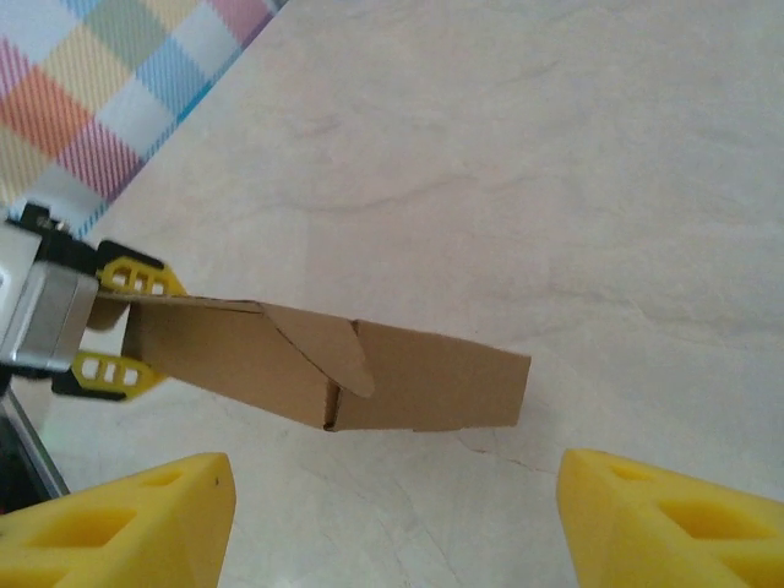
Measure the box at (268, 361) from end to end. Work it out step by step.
Actual size ≈ 23.7 cm
Endpoints: (125, 336), (520, 406)
Size in pixels = √((520 − 125)² + (406 − 336)²) = 401 px
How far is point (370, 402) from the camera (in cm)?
18.1
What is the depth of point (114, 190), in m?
0.757
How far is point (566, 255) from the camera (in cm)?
35.1
